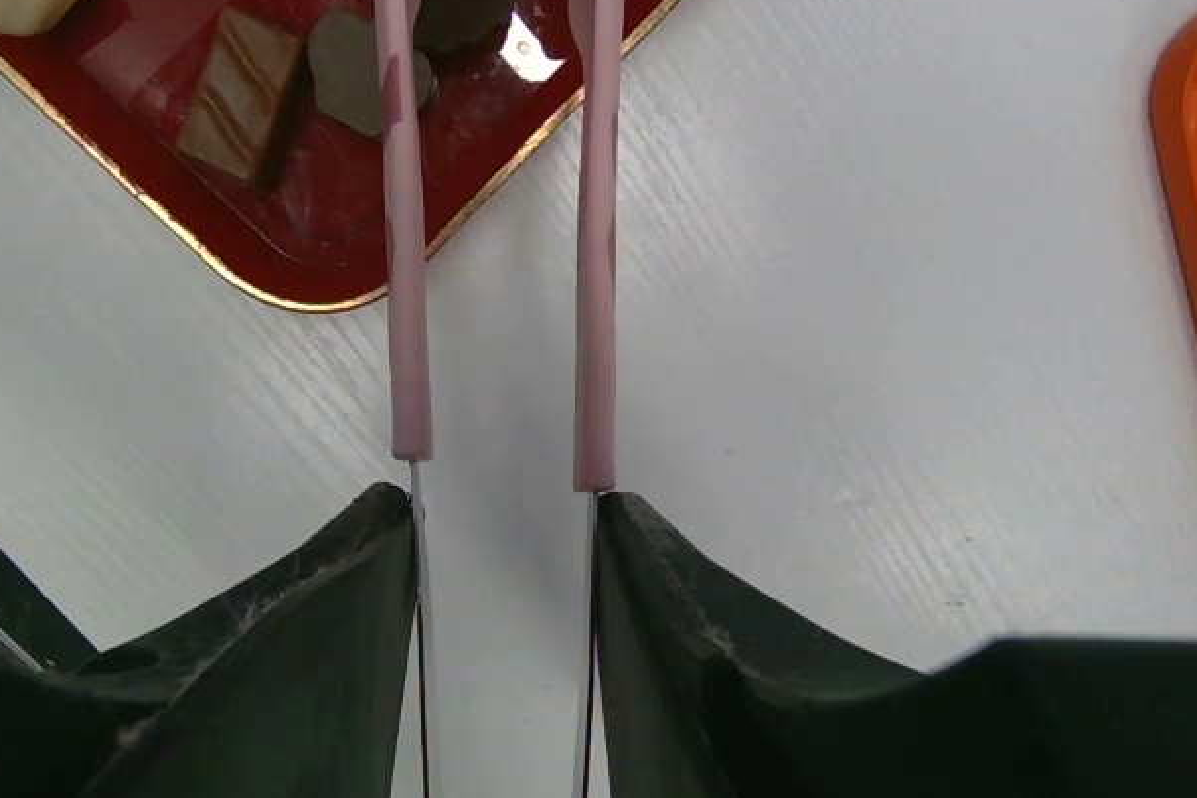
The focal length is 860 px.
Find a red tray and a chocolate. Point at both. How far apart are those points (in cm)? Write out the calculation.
Red tray: at (107, 72), depth ~ 19.0 cm
Chocolate: at (230, 139), depth ~ 18.1 cm
Offset in the image plane ~ 3.6 cm
Depth offset = 19.0 - 18.1 = 0.9 cm
Total distance = sqrt(offset in the image plane**2 + depth offset**2) = sqrt(3.6**2 + 0.9**2) = 3.7 cm
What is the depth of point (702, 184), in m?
0.204
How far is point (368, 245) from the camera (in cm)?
20.1
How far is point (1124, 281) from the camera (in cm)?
21.3
